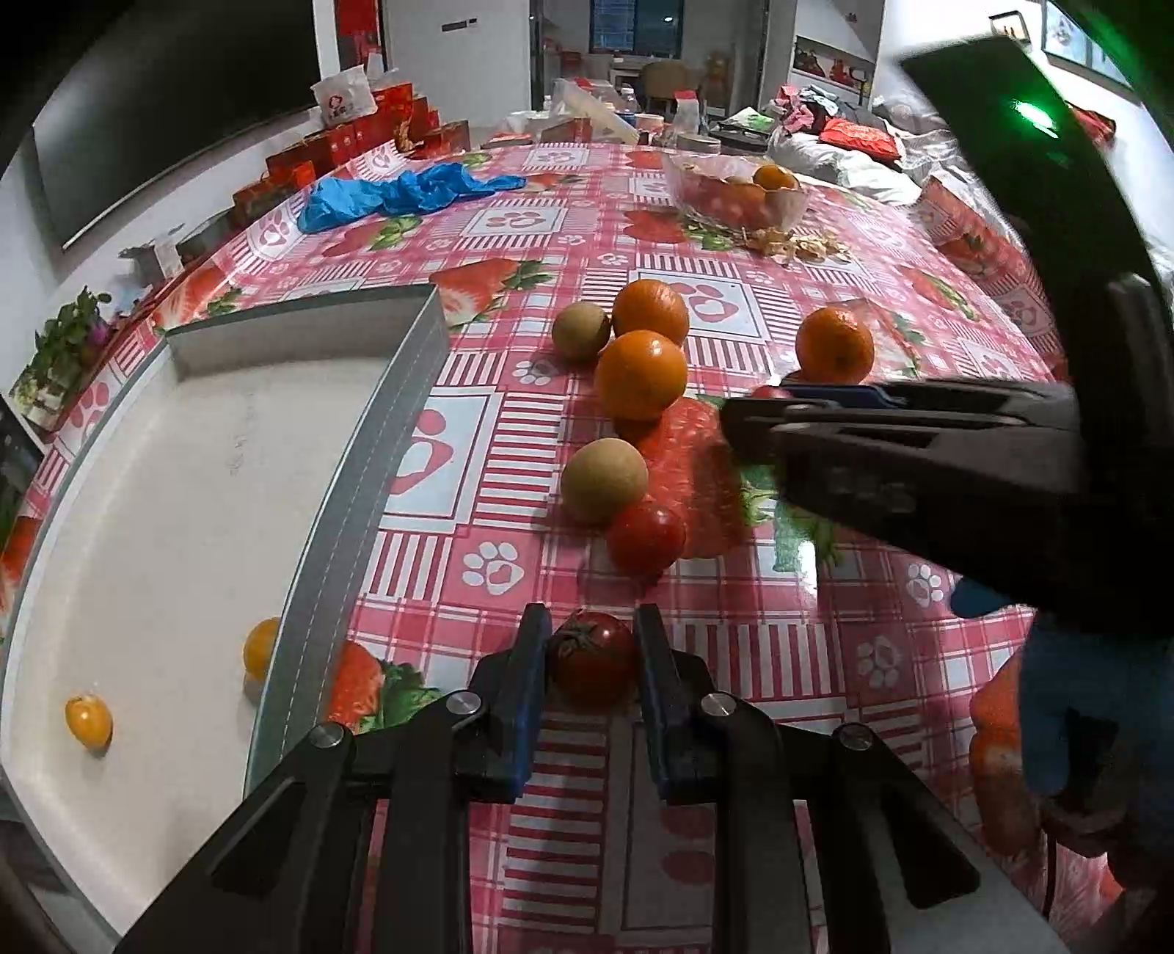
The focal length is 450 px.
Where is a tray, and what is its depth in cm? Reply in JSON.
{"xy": [238, 468], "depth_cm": 15.6}
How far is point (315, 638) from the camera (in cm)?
10.2
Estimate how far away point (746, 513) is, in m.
0.15
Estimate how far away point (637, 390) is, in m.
0.16
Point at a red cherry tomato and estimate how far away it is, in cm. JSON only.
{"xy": [646, 538], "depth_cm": 12.8}
